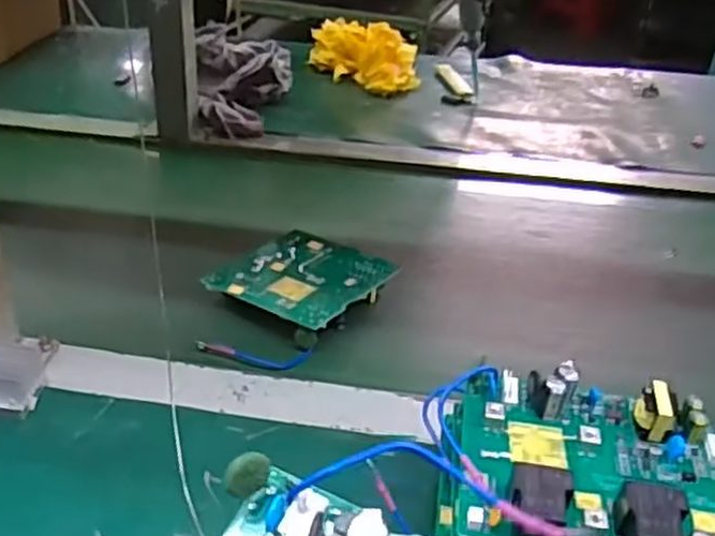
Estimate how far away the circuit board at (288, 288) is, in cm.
65.0
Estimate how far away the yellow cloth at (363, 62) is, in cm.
110.3
